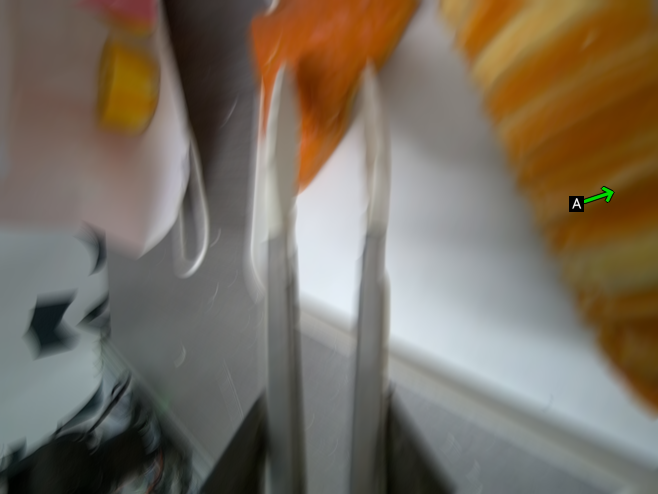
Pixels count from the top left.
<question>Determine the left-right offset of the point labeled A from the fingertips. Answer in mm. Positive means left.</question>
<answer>-92</answer>
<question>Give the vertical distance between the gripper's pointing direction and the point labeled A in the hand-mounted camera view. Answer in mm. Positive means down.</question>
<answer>-64</answer>
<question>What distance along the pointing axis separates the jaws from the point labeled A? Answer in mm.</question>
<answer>23</answer>
